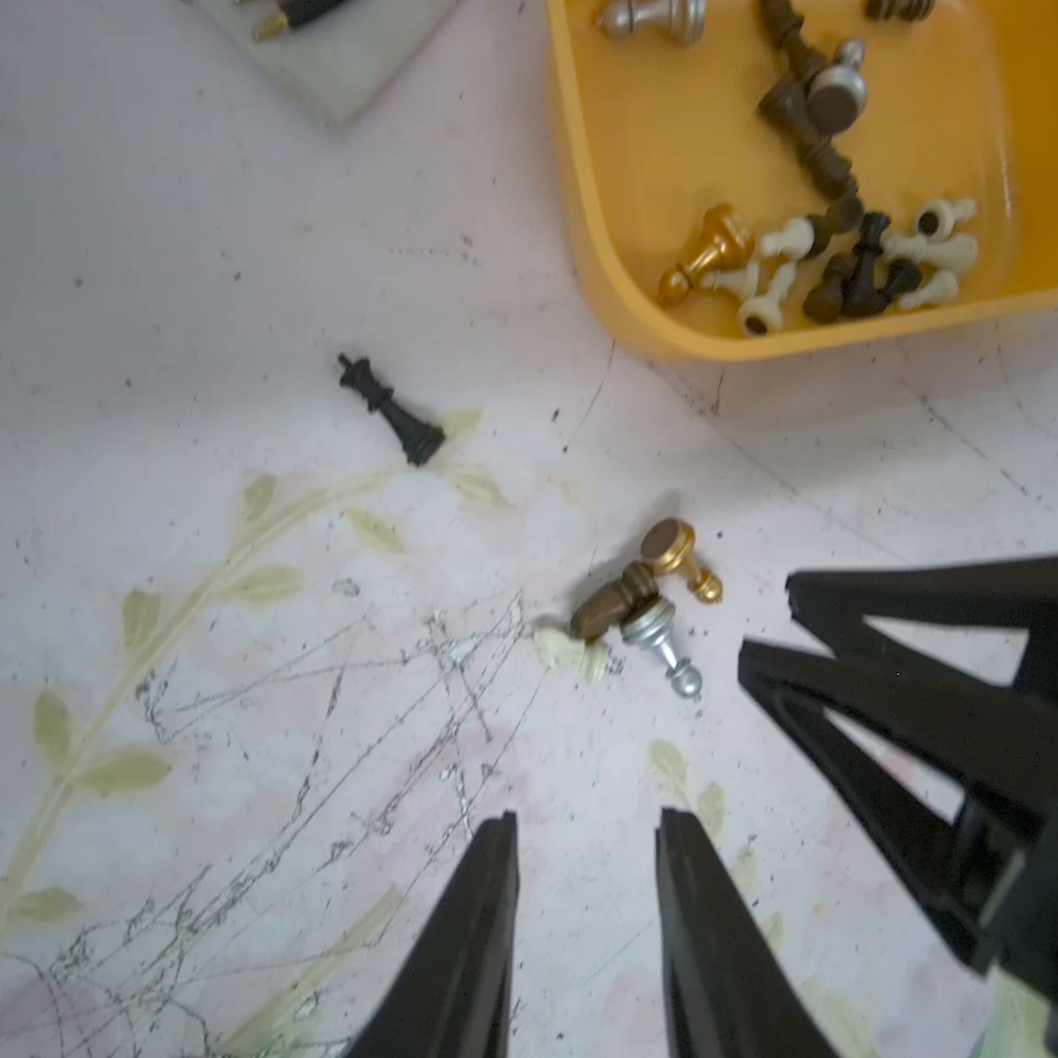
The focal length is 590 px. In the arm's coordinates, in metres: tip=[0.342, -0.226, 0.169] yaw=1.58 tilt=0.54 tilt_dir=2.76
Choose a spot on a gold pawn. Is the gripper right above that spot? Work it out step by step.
Gold pawn: pixel (667, 545)
Where the gripper would land: (507, 656)
Gap right in the image: about 0.062 m
Gap up in the image: about 0.042 m
Image right, in the arm's axes = (cos(yaw), sin(yaw)) = (cos(1.58), sin(1.58)) = (-0.009, 1.000)
Image up, in the arm's axes = (-sin(yaw), cos(yaw)) = (-1.000, -0.009)
Move = gap right * image right + gap up * image up = 0.062 * (-0.009, 1.000) + 0.042 * (-1.000, -0.009) = (-0.043, 0.062) m
New position = tip + move = (0.342, -0.226) + (-0.043, 0.062) = (0.299, -0.164) m
Length of the move = sqrt((-0.043)^2 + 0.062^2) = 0.075 m
Lined up (within 0.02 m)? 0.075 >= 0.02, so no
